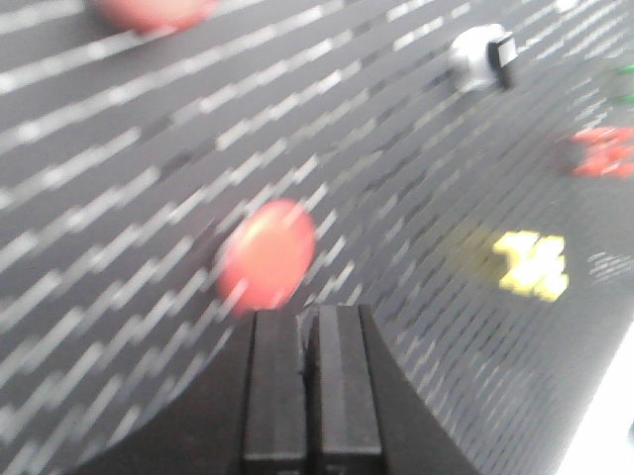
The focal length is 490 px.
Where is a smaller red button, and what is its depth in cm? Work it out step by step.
Location: (264, 261)
Edges: (237, 229), (295, 288)
Span in the image = √((295 - 237)² + (288 - 229)²) = 83 px
Actual span ≈ 3.7 cm
Distance from the camera = focal length × actual span / span in the image = 490 × 3.7 / 83 = 21.8 cm
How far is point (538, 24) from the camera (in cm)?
38.7
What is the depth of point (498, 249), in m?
0.38
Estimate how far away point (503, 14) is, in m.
0.35
